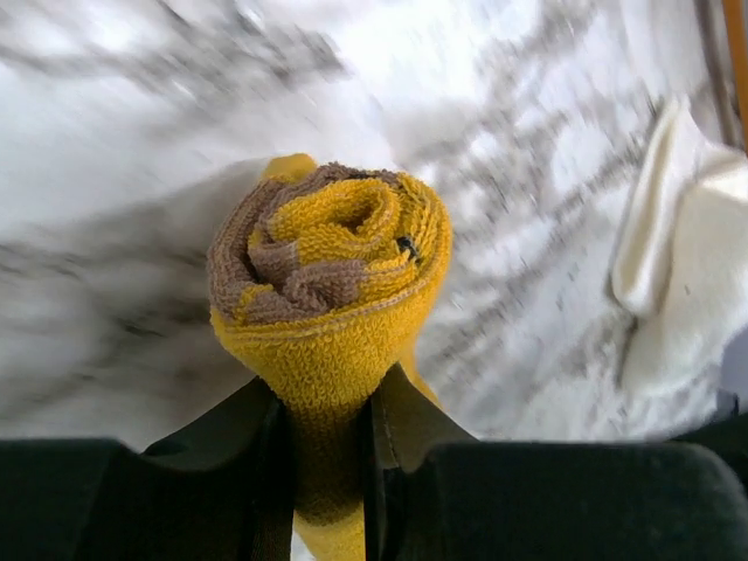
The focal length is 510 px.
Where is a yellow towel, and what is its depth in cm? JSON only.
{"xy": [331, 248], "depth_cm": 10.1}
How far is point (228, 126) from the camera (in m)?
0.149
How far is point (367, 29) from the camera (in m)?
0.175
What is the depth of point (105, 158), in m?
0.130
